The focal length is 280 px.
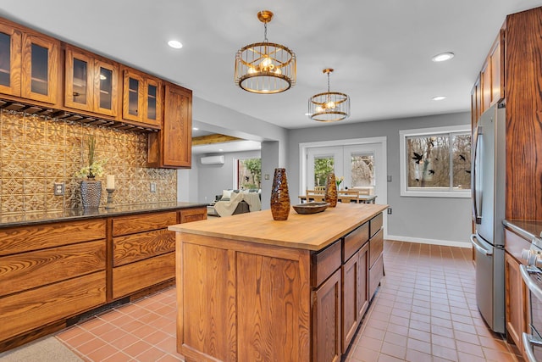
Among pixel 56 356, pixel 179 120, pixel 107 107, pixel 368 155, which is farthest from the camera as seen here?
pixel 368 155

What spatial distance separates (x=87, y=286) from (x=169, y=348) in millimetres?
899

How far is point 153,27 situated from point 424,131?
4.75m

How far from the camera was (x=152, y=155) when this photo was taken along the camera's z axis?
133 inches

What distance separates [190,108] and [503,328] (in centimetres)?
373

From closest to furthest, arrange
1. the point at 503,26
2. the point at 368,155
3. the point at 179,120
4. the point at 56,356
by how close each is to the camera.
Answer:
the point at 56,356, the point at 503,26, the point at 179,120, the point at 368,155

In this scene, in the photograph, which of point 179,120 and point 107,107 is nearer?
point 107,107

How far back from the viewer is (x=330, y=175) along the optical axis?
2.74m

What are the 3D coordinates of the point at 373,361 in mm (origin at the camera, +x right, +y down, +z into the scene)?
(650, 1139, 1767)

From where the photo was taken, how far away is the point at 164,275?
2906mm

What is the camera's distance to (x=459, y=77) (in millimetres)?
3270

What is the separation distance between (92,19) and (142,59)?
68cm

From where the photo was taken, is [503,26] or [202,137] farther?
[202,137]

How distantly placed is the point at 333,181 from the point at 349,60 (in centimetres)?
122

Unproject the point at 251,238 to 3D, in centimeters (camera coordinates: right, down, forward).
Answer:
(-9, 29, 139)

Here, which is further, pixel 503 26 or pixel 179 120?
pixel 179 120

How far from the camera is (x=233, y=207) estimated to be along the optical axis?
7461mm

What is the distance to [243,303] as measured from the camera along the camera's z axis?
4.80 ft

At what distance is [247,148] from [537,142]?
26.8ft

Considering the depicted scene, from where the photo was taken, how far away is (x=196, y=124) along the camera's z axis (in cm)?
431

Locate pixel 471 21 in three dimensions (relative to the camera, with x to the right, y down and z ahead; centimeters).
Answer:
(153, -122, 214)

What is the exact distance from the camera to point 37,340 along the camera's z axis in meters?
1.99

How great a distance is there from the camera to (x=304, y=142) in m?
6.34
